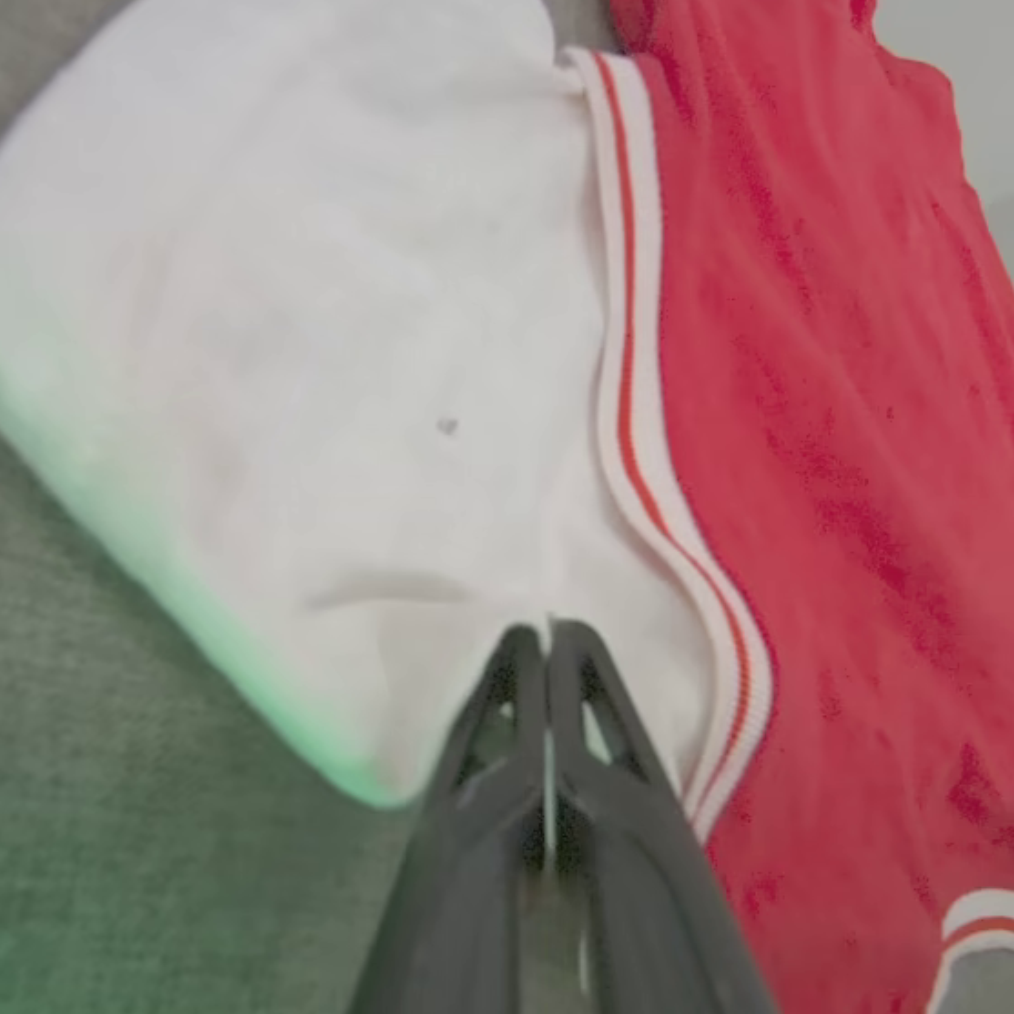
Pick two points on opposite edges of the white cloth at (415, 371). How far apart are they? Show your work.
Physical size: about 12.6 cm
Opposite edges: (99, 36), (710, 683)
Apparent size = sqrt((710 - 99)^2 + (683 - 36)^2) = 890 px
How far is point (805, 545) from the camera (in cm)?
18.9
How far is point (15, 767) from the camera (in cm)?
9.0
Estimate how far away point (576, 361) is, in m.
0.154
